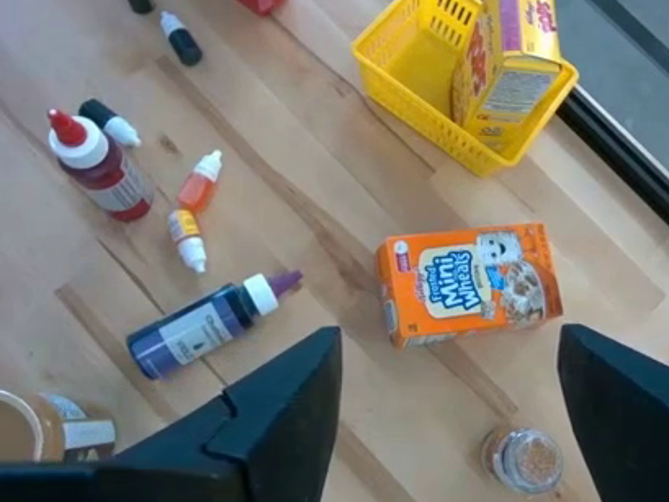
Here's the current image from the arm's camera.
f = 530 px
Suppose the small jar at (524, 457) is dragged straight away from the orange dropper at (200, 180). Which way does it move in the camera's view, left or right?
right
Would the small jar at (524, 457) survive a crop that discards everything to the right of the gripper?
no
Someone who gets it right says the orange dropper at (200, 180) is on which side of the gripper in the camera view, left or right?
left
